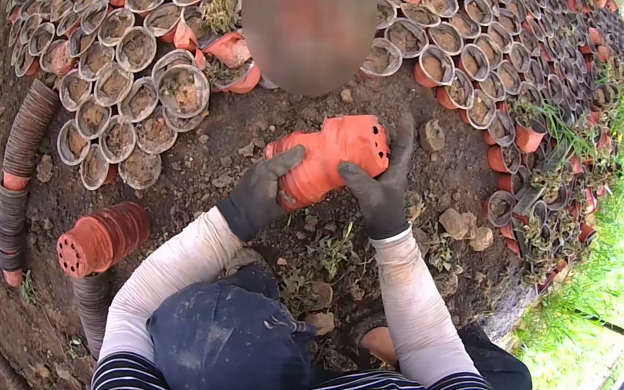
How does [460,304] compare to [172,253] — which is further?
[460,304]

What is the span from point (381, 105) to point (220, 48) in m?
0.363

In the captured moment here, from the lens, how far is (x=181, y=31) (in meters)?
0.435

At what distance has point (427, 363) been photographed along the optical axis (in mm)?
274

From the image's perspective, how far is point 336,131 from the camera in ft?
1.066

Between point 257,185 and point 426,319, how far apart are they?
0.932ft

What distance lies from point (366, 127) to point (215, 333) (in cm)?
26.3

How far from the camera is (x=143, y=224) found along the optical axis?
1.701ft

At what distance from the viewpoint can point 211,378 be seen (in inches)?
6.37

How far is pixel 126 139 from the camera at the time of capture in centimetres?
48.1

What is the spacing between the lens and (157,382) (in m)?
0.167

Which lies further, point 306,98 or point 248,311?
point 306,98

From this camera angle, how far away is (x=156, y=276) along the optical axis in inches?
10.73

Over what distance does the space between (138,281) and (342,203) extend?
0.382 meters

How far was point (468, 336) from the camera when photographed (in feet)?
1.348

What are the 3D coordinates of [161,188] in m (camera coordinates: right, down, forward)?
(-0.333, -0.013, 0.538)

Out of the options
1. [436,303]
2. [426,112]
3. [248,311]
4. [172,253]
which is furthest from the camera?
[426,112]

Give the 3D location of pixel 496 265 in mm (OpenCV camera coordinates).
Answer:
(587, 233, 715)

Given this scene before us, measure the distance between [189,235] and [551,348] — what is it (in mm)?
1447

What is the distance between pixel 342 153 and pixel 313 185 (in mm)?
60

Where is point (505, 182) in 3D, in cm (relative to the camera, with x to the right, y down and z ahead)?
(54.4, -3.3, 63.1)

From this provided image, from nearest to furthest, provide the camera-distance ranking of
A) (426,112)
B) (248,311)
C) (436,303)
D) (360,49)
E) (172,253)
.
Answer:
(248,311) < (172,253) < (436,303) < (360,49) < (426,112)

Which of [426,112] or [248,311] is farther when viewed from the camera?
[426,112]
